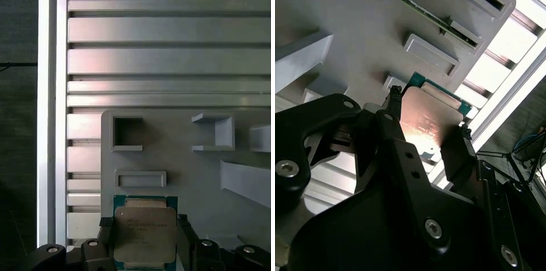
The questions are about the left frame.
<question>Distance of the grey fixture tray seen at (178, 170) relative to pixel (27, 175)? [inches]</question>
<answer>That's roughly 41.0 in.</answer>
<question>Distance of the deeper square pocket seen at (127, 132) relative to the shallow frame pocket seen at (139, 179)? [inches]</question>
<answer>That's roughly 2.2 in.</answer>
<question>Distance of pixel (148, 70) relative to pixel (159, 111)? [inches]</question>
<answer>That's roughly 2.1 in.</answer>
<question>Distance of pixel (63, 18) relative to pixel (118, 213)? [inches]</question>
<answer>That's roughly 9.7 in.</answer>
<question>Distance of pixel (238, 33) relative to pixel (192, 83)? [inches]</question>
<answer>That's roughly 3.4 in.</answer>
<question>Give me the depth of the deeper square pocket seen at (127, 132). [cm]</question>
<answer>Around 26.5 cm.</answer>
